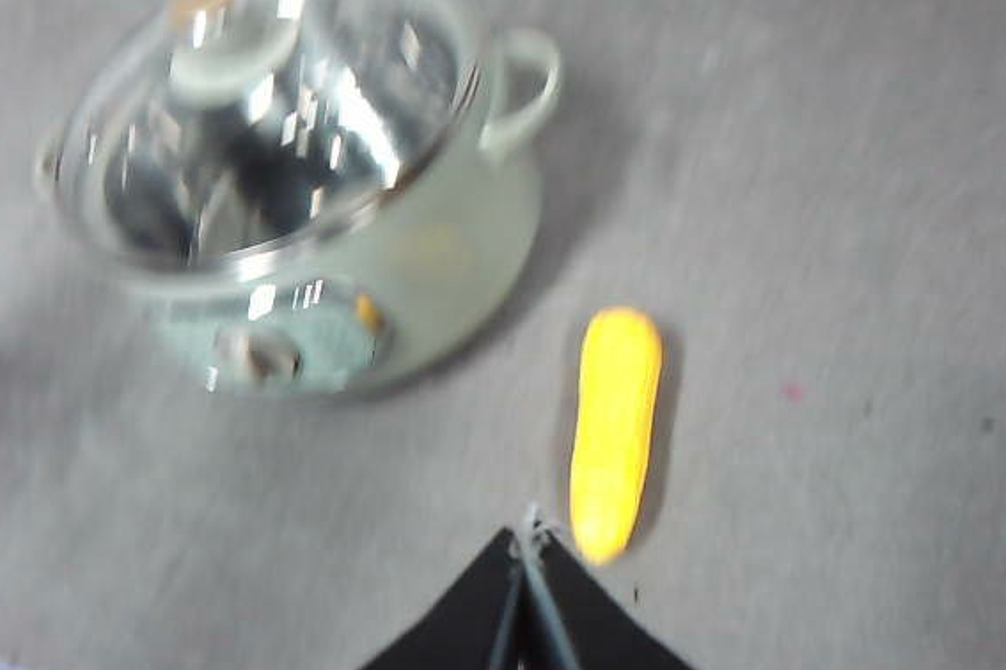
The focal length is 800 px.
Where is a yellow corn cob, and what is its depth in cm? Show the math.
Pixel: (621, 350)
Edges: (603, 561), (625, 309)
Size in pixels = √((625 - 603)² + (561 - 309)²) = 253 px
Real size ≈ 13.2 cm
Distance = focal length · real size / size in pixels = 800 · 13.2 / 253 = 41.7 cm
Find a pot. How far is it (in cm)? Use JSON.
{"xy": [295, 167], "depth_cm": 49.1}
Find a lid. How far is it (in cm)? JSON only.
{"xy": [343, 114], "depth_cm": 47.5}
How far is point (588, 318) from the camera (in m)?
0.462
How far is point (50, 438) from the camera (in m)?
0.510
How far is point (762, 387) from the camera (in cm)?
41.6
